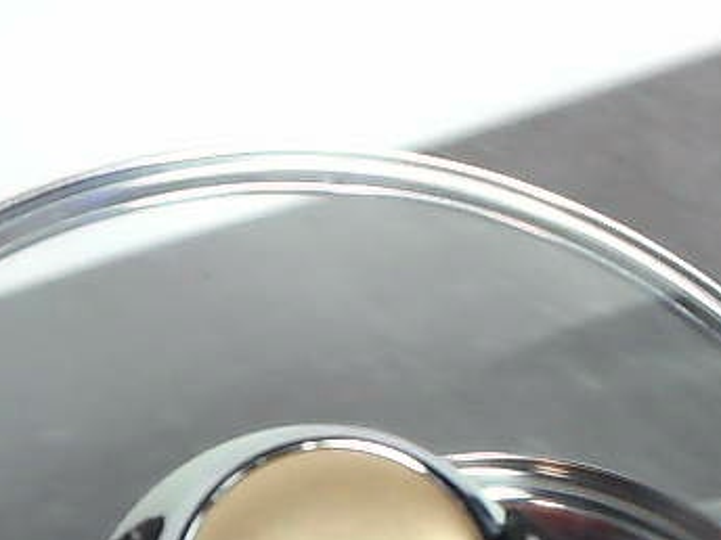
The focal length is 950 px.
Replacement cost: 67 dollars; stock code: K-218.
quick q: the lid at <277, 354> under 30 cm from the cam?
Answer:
No
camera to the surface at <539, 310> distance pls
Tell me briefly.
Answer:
The depth is 72.3 cm.
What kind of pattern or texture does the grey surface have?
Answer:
Faint, cloudy mottling
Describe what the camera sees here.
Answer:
A round, clear glass piece with a shiny metal rim, which looks like a pot lid, fills much of the view. At the bottom is a rounded tan part with a shiny silver edge, cut off by the frame. Behind it are a grey surface and a bright white area.
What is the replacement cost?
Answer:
The replacement cost is 67 dollars.
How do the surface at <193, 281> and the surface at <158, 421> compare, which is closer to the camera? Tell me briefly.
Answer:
The surface at <158, 421> is nearer the lens.
